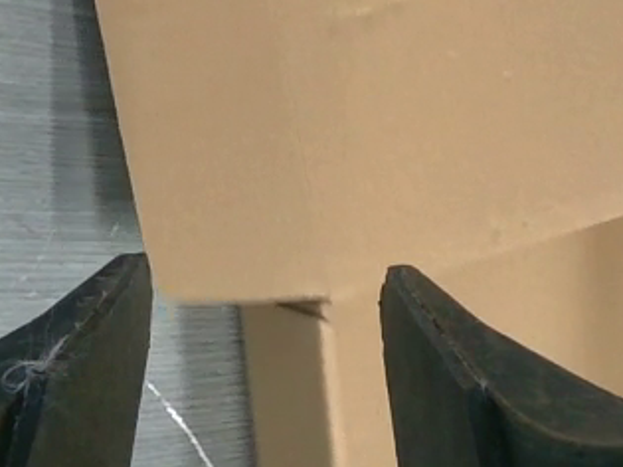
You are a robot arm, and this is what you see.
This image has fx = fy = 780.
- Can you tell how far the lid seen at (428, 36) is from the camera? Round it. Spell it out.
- Twenty-nine centimetres
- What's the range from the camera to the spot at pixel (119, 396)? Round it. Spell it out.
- Twelve centimetres
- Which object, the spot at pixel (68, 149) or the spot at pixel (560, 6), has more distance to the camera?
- The spot at pixel (560, 6)
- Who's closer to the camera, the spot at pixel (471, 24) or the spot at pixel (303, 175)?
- The spot at pixel (303, 175)
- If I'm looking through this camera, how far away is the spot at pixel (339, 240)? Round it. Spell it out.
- Twenty-seven centimetres
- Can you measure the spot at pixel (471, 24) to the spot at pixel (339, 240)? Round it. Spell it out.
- Eleven centimetres
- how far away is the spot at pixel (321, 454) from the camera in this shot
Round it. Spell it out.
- Twenty-eight centimetres
